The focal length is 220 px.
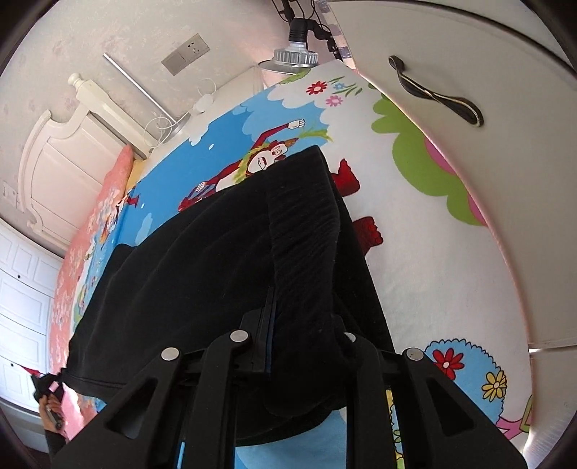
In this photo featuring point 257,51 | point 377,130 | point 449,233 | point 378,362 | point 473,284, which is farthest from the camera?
point 257,51

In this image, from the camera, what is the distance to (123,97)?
0.57 m

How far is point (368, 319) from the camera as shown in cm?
12.1

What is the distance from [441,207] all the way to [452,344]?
0.328 feet

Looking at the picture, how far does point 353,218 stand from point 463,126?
0.12 meters

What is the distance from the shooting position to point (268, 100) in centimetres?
33.2

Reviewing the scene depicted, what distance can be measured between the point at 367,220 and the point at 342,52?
1.390ft

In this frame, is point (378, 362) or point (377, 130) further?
point (377, 130)

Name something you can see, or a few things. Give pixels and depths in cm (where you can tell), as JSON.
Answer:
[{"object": "pants", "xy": [202, 267]}, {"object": "mat", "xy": [426, 260], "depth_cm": 13.4}, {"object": "lamp", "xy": [296, 54], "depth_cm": 39.0}, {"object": "handle", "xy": [463, 109]}]

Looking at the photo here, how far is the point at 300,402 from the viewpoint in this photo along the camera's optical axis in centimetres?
7.1

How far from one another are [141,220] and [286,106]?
1.130 ft

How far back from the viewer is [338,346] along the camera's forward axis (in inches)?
3.08

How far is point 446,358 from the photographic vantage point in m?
0.10

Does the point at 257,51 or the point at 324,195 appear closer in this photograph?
the point at 324,195

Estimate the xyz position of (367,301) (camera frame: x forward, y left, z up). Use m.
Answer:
(0.127, -0.047, -0.038)

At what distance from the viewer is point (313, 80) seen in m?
0.30

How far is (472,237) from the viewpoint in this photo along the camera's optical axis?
0.398 ft

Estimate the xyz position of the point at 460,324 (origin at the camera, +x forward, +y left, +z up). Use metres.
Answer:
(0.105, -0.110, -0.055)
